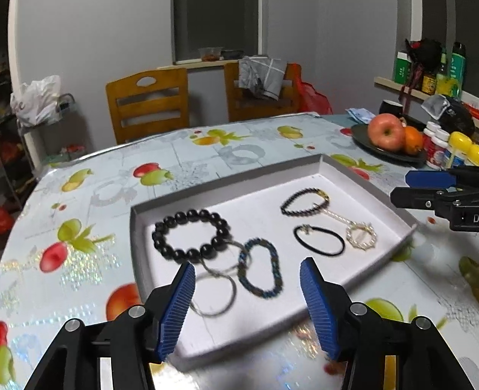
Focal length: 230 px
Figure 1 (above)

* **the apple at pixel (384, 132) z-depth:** 40cm
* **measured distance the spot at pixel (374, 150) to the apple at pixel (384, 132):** 7cm
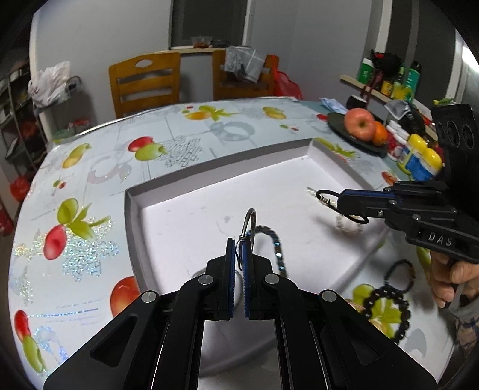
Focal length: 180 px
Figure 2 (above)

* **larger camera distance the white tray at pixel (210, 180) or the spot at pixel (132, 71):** the spot at pixel (132, 71)
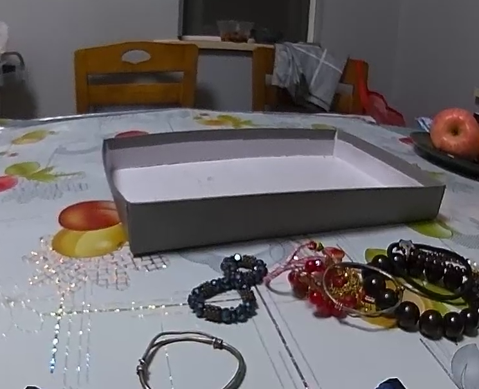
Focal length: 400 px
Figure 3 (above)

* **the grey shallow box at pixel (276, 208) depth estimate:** 27cm
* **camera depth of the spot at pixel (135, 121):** 65cm
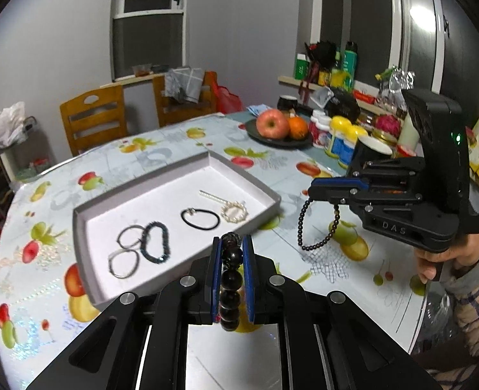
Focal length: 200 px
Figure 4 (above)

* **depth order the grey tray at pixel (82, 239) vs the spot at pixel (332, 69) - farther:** the spot at pixel (332, 69)
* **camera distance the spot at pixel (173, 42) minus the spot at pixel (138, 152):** 57cm
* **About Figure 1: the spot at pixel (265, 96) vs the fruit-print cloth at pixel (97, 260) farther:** the spot at pixel (265, 96)
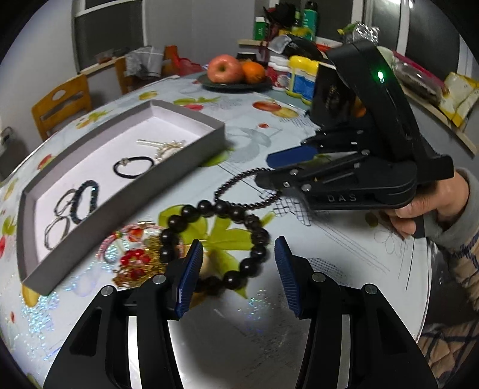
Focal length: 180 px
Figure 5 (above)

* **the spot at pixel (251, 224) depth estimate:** 15cm
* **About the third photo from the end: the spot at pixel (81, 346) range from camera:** 17cm
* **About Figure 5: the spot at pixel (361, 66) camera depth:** 6cm
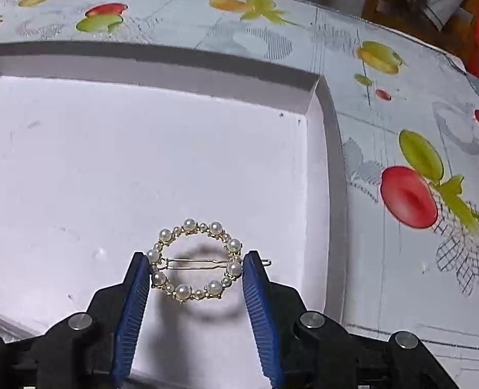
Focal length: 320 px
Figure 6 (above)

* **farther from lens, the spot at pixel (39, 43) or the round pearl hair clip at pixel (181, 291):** the spot at pixel (39, 43)
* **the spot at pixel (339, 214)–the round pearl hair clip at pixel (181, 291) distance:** 8cm
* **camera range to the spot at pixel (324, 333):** 7cm
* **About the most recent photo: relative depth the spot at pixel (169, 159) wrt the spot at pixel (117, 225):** 3cm
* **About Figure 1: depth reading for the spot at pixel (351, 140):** 51cm
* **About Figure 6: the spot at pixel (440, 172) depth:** 22cm
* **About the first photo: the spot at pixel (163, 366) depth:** 14cm
